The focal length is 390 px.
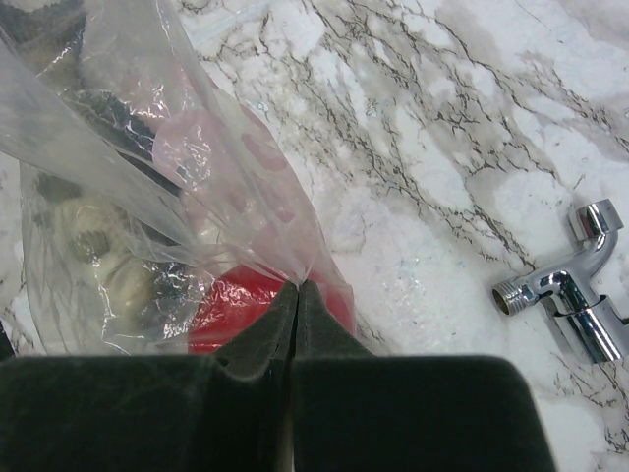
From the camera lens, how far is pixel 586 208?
0.215m

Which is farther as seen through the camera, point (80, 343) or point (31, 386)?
point (80, 343)

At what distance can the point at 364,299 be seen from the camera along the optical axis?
235 mm

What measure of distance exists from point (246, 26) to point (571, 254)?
246mm

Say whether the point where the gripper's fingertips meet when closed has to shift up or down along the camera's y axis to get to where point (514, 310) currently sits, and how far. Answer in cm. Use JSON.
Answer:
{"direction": "down", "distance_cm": 2.1}

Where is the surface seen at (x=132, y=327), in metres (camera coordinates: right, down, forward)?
(-0.111, 0.054, 0.231)

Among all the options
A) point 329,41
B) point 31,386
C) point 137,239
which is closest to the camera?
point 31,386

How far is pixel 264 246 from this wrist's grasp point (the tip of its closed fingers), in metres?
0.077

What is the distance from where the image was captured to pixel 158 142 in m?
0.233

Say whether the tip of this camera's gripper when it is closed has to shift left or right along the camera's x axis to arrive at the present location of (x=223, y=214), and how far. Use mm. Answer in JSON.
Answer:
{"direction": "left", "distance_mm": 49}

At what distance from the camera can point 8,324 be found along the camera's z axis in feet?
0.812

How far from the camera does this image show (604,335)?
7.94 inches

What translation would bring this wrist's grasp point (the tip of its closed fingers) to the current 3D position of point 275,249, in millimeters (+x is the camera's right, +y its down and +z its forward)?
(-18, -13, 71)

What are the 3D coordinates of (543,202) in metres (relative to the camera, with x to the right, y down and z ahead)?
(0.137, -0.022, 0.233)

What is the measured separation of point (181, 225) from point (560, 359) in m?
0.237

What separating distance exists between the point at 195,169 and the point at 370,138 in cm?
10.8

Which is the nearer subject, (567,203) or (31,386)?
(31,386)

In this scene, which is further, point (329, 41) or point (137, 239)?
point (329, 41)

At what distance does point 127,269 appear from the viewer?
22.8cm

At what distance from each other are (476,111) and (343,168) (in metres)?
0.090

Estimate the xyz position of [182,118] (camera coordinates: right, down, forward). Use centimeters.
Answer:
(-8.4, -7.5, 23.9)

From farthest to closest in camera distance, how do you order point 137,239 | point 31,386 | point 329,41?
point 329,41 → point 137,239 → point 31,386

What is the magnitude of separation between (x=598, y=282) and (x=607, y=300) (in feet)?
0.083

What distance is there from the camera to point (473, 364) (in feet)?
0.110

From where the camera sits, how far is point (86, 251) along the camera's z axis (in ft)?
0.756

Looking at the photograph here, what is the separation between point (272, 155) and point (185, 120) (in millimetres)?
59

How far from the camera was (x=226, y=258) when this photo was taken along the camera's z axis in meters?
0.222
